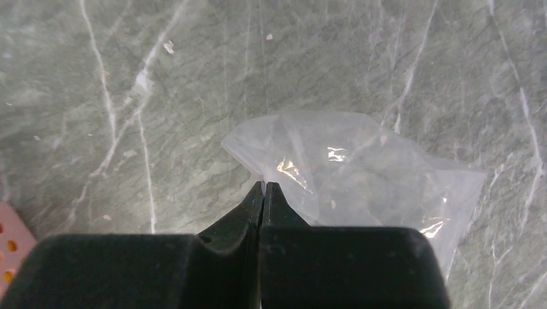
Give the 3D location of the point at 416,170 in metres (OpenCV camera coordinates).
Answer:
(0.131, 0.016, 0.266)

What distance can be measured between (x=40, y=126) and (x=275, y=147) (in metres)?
0.173

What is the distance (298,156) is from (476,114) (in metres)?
0.183

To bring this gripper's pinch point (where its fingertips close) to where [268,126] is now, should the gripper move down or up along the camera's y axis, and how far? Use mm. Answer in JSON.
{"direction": "up", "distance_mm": 41}

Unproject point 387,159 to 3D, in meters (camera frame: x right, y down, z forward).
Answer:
(0.101, 0.006, 0.258)

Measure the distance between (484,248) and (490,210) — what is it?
0.043 metres

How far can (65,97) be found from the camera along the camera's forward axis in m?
0.199

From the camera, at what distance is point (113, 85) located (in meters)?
0.204

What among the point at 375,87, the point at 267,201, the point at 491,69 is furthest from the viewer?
the point at 491,69

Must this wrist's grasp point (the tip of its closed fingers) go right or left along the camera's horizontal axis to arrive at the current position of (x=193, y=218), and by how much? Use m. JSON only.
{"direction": "left", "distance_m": 0.065}

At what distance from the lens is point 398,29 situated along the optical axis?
240 mm

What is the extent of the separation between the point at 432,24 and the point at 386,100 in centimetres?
7.8

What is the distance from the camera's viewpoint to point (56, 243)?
1.30 inches

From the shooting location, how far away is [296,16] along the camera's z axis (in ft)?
0.726

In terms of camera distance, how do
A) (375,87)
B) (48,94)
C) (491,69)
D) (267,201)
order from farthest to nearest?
(491,69) > (375,87) > (48,94) > (267,201)

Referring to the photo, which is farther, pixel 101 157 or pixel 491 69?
pixel 491 69

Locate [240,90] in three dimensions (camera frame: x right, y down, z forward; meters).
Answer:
(-0.030, -0.050, 0.222)

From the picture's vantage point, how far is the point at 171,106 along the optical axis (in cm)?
21.4

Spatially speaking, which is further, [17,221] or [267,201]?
[17,221]

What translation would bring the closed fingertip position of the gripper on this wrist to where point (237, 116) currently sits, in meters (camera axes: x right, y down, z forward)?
(-0.027, -0.048, 0.076)

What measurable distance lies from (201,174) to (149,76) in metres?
0.084

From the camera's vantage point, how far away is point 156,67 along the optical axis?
208 mm

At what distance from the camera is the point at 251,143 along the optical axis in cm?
23.0

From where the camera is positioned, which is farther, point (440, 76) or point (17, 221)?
point (440, 76)

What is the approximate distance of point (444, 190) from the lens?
10.80 inches

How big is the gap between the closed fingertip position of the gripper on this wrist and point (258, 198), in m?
0.035

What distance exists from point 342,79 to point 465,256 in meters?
0.235
